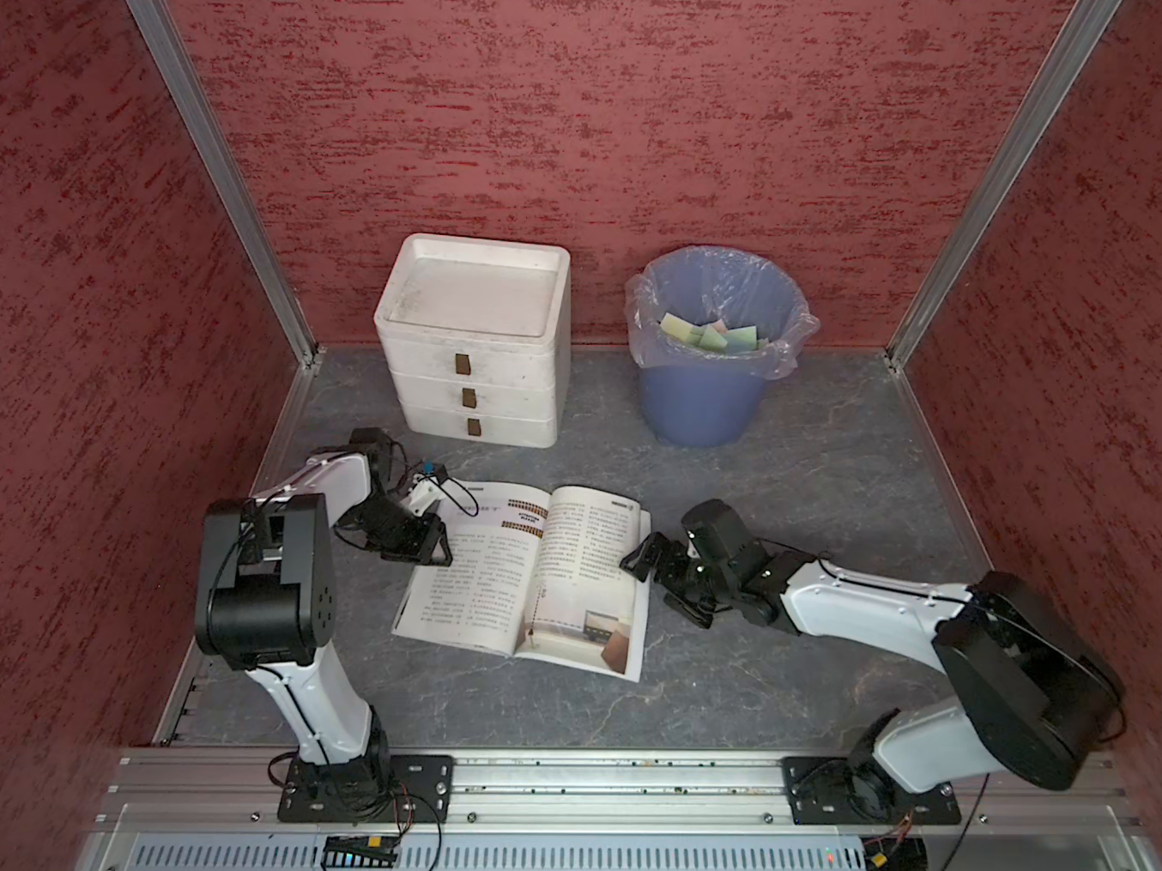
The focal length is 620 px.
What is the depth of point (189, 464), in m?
0.913
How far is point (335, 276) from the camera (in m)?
1.138
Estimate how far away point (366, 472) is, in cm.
70.5
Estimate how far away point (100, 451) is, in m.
0.735
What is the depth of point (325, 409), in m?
1.140
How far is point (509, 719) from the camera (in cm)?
80.6
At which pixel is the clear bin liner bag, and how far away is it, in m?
(690, 285), 1.006 m
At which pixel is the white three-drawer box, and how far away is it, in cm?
(475, 335), 90.4 cm
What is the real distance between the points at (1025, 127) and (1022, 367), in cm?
34.7
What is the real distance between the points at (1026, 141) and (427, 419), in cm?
101.5
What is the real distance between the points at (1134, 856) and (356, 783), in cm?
89.4
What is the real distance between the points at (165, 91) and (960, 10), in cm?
106.3
